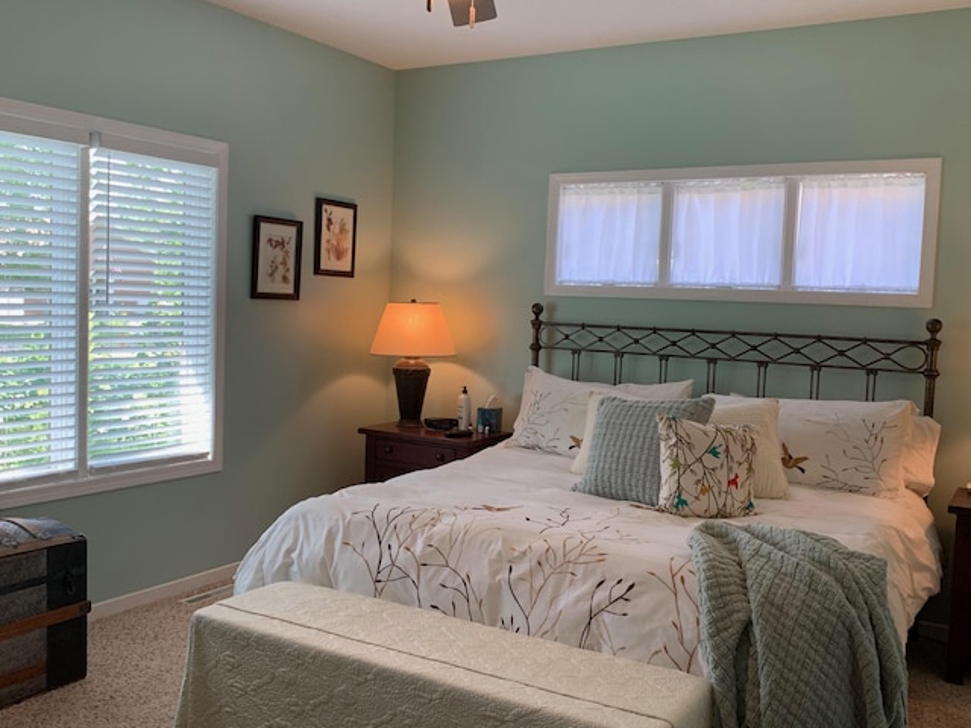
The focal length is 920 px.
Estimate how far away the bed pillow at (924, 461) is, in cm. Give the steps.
Edge pixels: (925, 416), (917, 494)
True size ≈ 32.8 cm
Apparent size = sqrt((925 - 917)^2 + (494 - 416)^2) = 78 px
Distance from the camera = focal length * true size / apparent size = 920 * 32.8 / 78 = 386.9 cm
